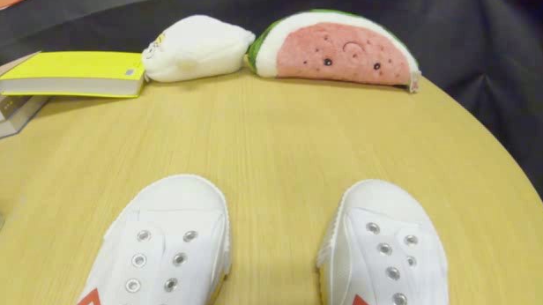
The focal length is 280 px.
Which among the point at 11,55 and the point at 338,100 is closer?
the point at 338,100

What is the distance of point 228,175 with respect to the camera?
279 millimetres

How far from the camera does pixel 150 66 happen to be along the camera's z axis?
0.455 metres

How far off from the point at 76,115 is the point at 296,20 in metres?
0.419

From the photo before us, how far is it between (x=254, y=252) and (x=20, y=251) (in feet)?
0.758

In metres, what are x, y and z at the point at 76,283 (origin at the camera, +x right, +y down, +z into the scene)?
(-0.153, 0.115, 0.163)

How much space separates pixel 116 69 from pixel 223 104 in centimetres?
21.2

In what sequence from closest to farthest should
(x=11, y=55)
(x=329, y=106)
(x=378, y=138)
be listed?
(x=378, y=138)
(x=329, y=106)
(x=11, y=55)

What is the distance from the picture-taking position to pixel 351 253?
164 mm

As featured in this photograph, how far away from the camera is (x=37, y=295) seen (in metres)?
0.145

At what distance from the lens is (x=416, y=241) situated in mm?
171

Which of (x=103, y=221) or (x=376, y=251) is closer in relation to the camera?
(x=376, y=251)

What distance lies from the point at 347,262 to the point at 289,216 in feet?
0.284

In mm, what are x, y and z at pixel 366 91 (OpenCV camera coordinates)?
(173, -132, 478)

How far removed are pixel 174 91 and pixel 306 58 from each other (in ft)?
0.757

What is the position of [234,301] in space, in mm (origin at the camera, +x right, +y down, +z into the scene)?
(-22, 117, 171)

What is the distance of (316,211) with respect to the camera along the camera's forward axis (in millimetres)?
246

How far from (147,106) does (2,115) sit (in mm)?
265

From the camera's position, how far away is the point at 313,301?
0.174 m

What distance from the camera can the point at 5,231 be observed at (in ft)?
0.639

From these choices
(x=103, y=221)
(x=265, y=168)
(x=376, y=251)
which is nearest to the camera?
(x=376, y=251)

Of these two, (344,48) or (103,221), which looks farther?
(344,48)

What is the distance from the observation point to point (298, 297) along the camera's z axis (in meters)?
0.177
